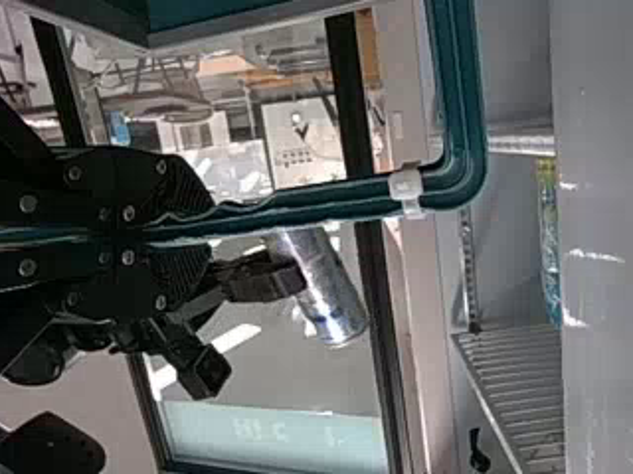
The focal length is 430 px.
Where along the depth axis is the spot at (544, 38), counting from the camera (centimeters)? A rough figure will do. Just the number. 53
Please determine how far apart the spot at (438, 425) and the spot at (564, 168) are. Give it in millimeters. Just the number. 676
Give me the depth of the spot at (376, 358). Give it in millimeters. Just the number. 675
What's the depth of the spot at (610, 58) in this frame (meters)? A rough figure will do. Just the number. 0.08
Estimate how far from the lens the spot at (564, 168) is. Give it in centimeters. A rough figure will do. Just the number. 11
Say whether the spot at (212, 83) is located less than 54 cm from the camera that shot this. Nope.
